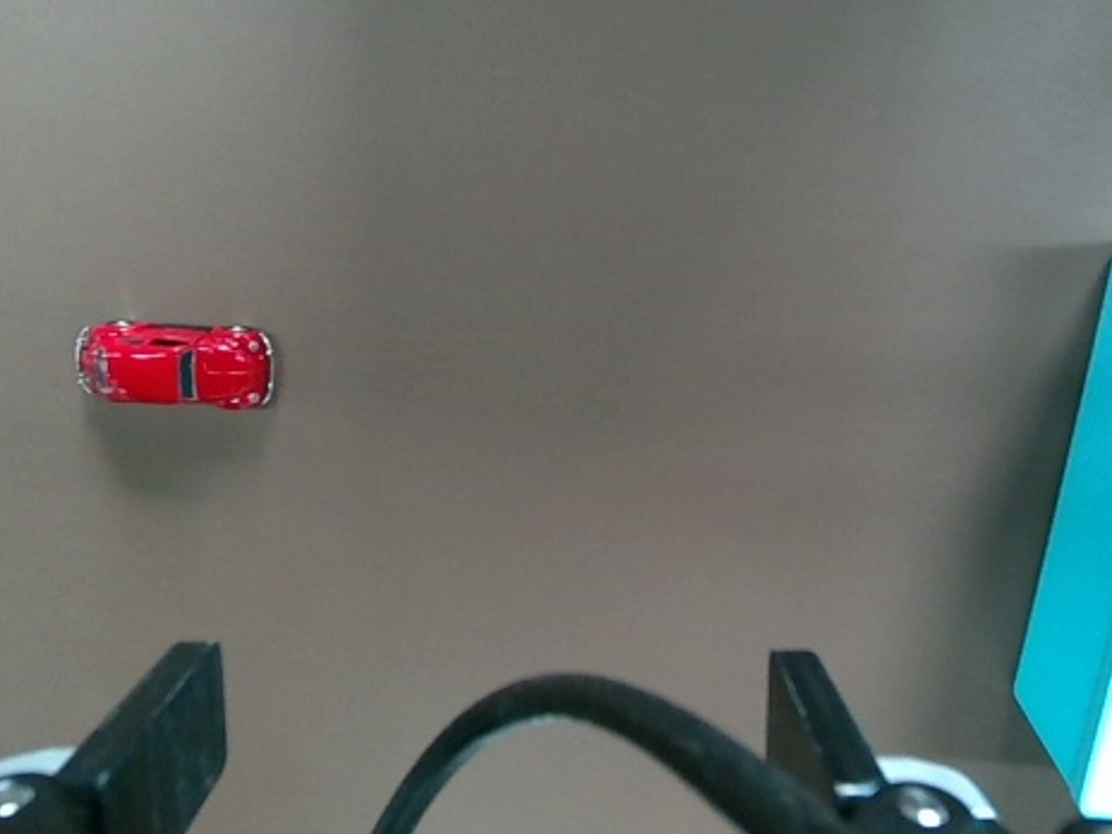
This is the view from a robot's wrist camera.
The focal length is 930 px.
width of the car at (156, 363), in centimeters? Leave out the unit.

4.1

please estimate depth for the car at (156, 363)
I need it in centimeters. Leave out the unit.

47.2

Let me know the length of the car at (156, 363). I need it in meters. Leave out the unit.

0.105

